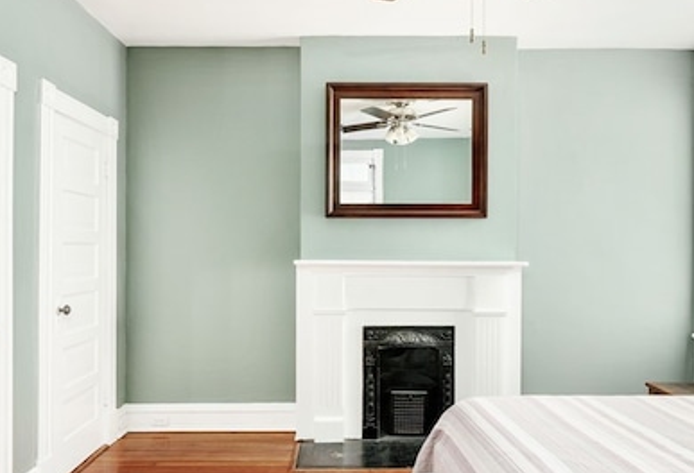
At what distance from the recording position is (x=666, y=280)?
4.12 meters

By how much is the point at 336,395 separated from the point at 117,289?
158 centimetres

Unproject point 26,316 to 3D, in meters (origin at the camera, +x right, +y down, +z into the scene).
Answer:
(-1.46, 0.37, 2.92)

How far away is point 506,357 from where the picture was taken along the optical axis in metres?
3.88

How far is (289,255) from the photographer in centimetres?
428

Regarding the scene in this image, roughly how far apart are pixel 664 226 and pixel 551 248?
79cm

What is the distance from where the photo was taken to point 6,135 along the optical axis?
8.85 ft

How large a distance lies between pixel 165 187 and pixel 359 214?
4.50ft

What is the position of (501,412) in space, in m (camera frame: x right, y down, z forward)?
(0.58, 0.66, 2.27)

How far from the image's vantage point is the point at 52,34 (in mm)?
3228

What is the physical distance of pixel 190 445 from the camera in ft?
13.0

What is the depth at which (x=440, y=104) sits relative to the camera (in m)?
4.00

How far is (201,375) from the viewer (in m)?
4.29

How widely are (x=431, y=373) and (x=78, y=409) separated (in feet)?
6.87

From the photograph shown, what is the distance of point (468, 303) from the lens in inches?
154

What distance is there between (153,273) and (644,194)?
11.2 ft

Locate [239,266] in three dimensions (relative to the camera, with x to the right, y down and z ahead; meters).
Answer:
(-0.73, 0.21, 4.29)

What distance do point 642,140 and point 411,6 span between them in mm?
1904
